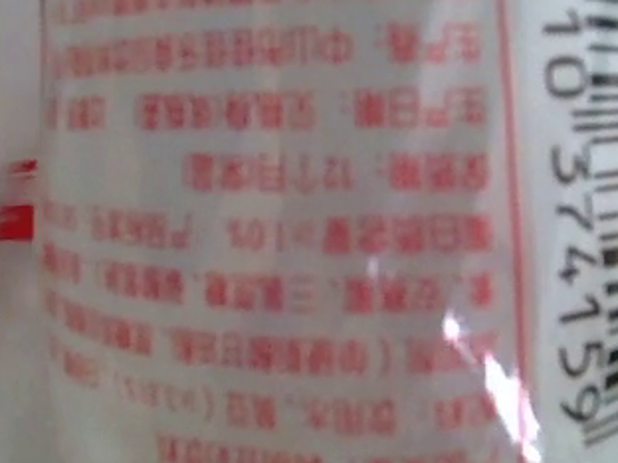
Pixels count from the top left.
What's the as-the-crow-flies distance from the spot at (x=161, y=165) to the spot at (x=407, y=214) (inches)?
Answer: 0.7in
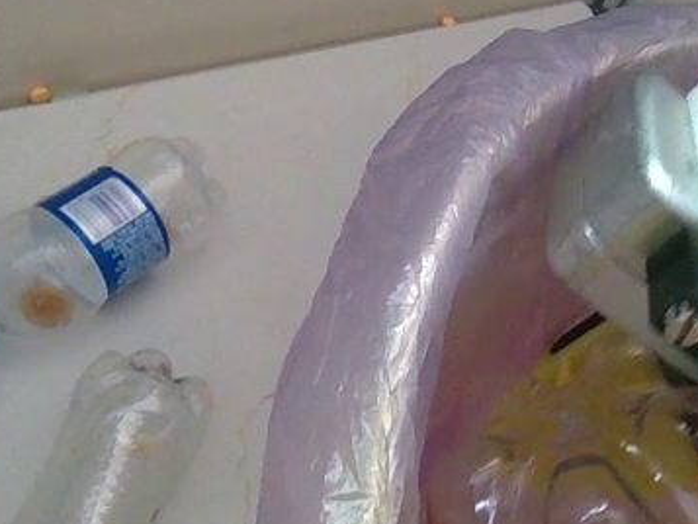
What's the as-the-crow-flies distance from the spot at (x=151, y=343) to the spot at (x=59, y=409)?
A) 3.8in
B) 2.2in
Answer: B
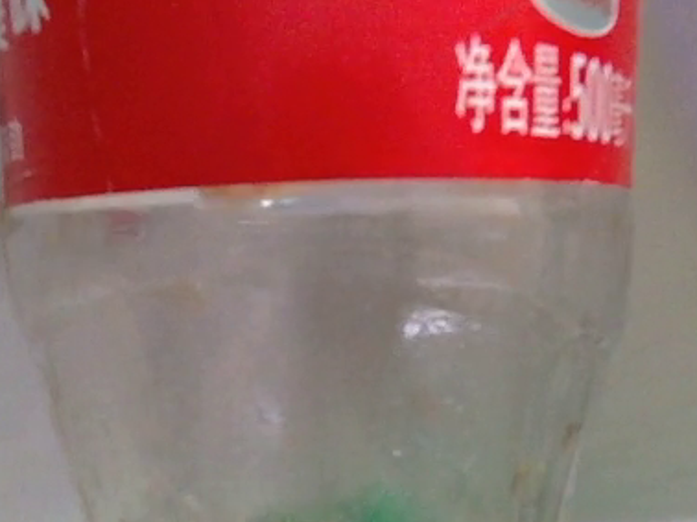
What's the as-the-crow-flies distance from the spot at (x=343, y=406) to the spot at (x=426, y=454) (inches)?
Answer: 0.3in
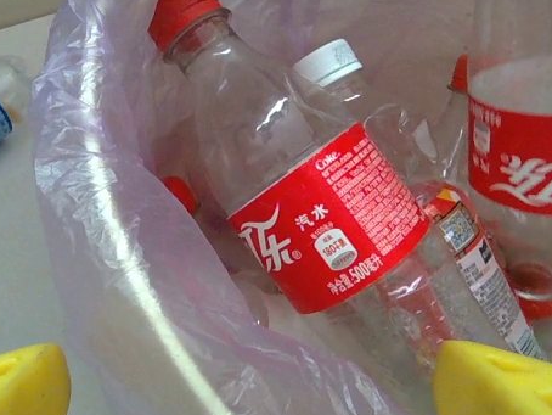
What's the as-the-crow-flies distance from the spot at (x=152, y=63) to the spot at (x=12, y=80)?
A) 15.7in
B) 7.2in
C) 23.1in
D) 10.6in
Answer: D
